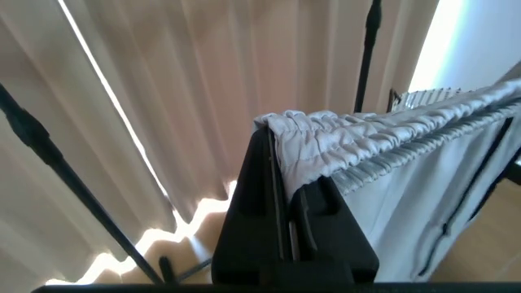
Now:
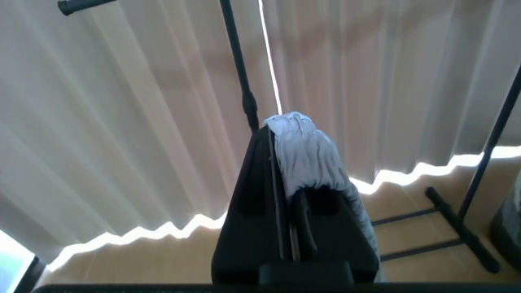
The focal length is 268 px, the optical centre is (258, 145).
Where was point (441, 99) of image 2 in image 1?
[307, 88]
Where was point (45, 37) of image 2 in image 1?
out of view
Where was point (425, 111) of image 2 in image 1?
[295, 101]
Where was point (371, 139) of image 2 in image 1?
[249, 138]
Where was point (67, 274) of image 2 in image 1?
out of view
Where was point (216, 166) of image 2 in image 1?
[53, 209]
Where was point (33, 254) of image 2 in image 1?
out of view
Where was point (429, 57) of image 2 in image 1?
[287, 44]
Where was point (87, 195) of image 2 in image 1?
out of view
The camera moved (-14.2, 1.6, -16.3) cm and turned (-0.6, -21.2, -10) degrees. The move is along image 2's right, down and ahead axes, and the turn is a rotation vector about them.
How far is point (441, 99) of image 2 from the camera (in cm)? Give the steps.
In image 1: (307, 88)
Lens distortion: small
Corrected for the turn = (307, 88) rotated by (0.6, 21.2, 10) degrees = (434, 96)
Disparity in x = 434 - 441 = -7 px, too small to triangulate
Estimated depth ≈ 112.7 cm
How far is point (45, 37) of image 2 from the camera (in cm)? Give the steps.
In image 1: out of view, so can't triangulate
Estimated depth ≈ 79.7 cm
